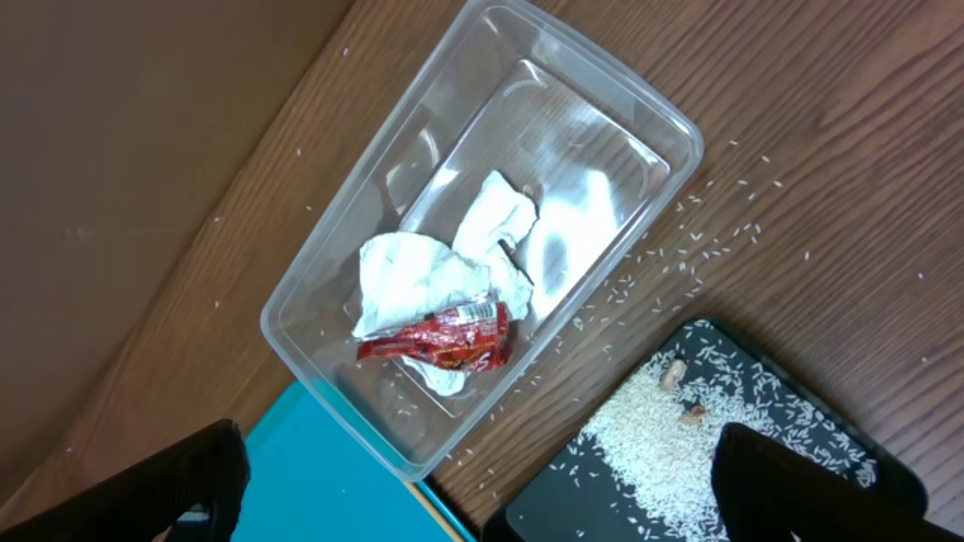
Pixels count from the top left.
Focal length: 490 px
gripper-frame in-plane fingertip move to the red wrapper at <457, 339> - left: 0.8 inches / down: 6.1 inches
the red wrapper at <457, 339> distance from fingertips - 12.6 inches
